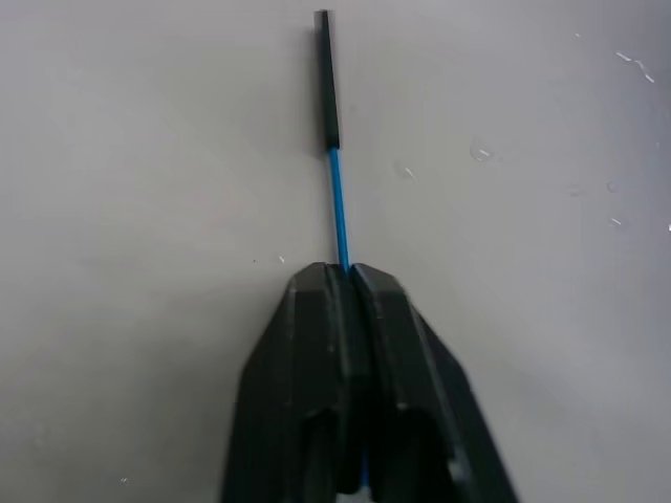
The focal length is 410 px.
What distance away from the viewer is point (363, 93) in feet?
0.39

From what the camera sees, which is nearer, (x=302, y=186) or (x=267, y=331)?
(x=267, y=331)

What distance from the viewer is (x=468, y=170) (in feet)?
0.38

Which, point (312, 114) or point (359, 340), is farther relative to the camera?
point (312, 114)

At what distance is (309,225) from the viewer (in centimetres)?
10.9

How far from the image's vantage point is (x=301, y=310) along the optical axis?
0.07 m

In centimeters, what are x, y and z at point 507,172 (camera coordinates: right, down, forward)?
(5.1, -2.2, 11.8)

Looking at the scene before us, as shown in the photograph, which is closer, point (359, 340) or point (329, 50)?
point (359, 340)

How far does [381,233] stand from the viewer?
0.360 feet

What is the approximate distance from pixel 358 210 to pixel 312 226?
1.3 cm

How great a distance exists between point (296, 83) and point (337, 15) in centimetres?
2.7

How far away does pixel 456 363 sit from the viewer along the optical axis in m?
0.07

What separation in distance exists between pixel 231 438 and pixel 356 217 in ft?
0.22

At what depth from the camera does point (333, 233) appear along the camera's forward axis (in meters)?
0.11

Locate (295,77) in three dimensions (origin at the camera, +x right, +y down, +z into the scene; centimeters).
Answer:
(-1.1, -5.1, 12.1)

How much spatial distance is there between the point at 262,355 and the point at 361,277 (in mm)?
26

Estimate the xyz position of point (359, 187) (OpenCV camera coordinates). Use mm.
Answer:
(7, -17, 113)

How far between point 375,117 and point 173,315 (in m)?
0.08

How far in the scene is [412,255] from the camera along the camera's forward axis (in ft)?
0.36

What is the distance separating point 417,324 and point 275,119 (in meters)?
0.08

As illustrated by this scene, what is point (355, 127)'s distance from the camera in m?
0.12
